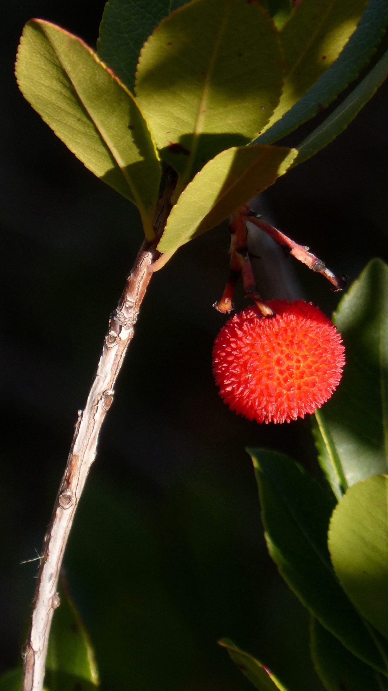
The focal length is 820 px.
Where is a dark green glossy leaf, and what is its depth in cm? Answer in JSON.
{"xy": [308, 548], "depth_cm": 14.6}
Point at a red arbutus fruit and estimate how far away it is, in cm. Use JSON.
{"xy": [278, 361], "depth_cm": 13.4}
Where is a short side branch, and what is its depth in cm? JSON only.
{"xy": [298, 251], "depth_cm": 12.0}
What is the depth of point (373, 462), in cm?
14.7
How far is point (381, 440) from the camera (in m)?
0.146
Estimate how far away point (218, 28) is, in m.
0.091
